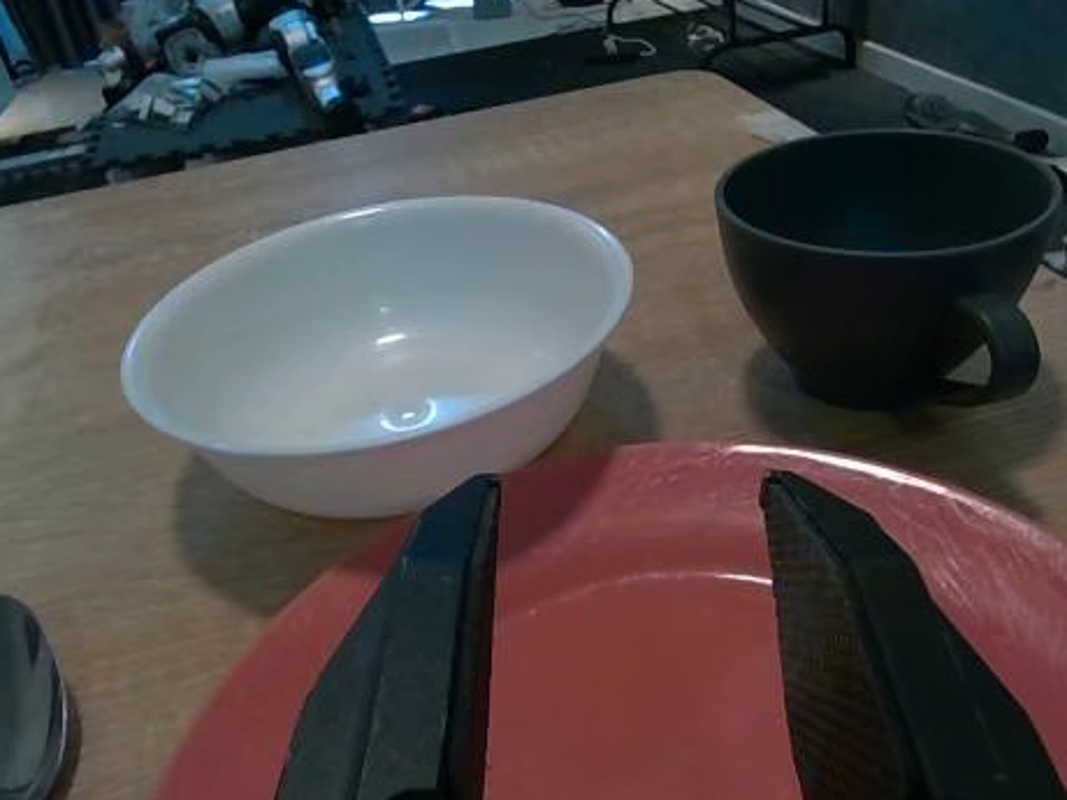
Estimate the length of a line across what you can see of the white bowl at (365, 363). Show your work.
Real size ≈ 13.5 cm
Edge pixels: (149, 423), (628, 292)
Apparent size = √((628 - 149)² + (423 - 292)²) = 497 px
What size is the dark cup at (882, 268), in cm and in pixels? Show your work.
Real size ≈ 8.3 cm
Edge pixels: (729, 268), (1035, 268)
Apparent size = 1035 - 729 = 306 px
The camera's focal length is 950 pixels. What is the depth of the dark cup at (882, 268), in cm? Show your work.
Distance from the camera = focal length × real size / apparent size = 950 × 8.3 / 306 = 25.8 cm
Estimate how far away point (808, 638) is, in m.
0.092
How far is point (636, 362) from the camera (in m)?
0.337
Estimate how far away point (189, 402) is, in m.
0.281
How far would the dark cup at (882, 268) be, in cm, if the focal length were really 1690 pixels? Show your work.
Distance from the camera = focal length × real size / apparent size = 1690 × 8.3 / 306 = 45.8 cm
